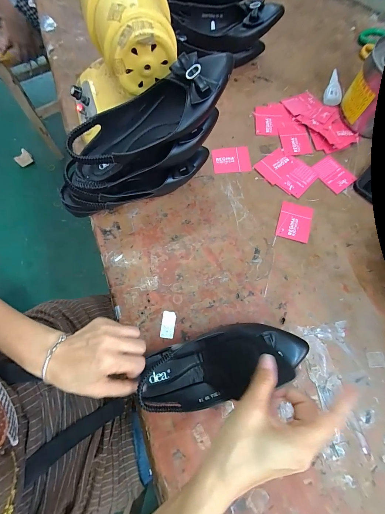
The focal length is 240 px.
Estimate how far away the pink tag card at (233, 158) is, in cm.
47.3
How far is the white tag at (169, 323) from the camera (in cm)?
37.8
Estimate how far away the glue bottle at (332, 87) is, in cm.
51.4
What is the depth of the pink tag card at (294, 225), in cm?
43.2
